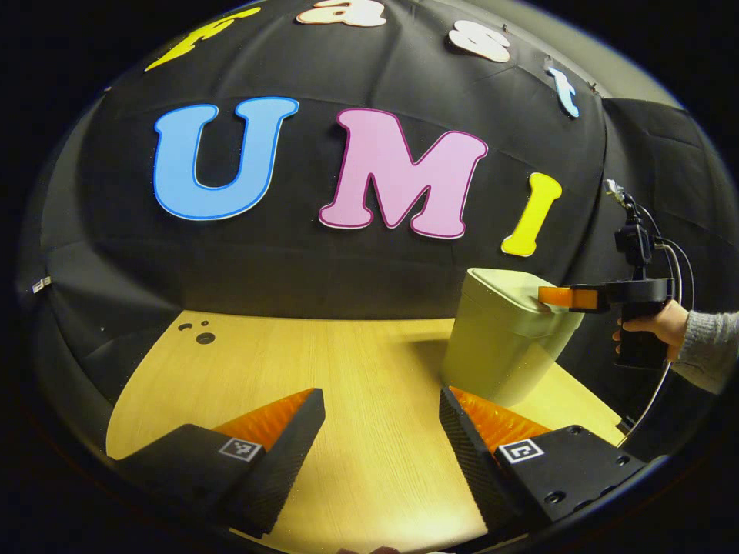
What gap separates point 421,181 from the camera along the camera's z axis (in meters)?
0.478

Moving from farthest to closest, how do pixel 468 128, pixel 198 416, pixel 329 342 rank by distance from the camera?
1. pixel 329 342
2. pixel 468 128
3. pixel 198 416

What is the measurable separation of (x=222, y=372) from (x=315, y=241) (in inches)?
15.63

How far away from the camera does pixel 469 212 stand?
1.727 feet

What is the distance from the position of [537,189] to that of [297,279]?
2.230 ft

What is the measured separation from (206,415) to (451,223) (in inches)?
27.38

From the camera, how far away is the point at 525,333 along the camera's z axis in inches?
11.64

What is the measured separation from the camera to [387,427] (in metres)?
0.363

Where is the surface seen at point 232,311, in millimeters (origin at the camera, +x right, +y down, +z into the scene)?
(-379, 105, 603)

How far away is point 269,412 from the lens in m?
0.103

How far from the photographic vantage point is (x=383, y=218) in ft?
1.680

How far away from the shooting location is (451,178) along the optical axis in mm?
482

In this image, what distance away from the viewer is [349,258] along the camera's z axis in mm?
566

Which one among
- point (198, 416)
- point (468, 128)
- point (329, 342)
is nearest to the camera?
point (198, 416)

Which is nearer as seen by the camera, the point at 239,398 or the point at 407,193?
the point at 239,398

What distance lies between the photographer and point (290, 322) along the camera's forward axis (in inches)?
26.37

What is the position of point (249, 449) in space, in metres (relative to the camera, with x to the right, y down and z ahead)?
(-0.046, 0.072, 0.061)

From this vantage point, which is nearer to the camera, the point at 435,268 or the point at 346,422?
the point at 346,422

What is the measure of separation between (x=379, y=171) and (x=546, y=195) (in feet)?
1.554

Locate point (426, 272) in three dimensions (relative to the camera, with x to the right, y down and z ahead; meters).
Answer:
(0.144, -0.012, 0.609)

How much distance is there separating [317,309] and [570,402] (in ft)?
2.396

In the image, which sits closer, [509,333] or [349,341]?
[509,333]

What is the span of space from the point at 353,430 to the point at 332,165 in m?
0.559
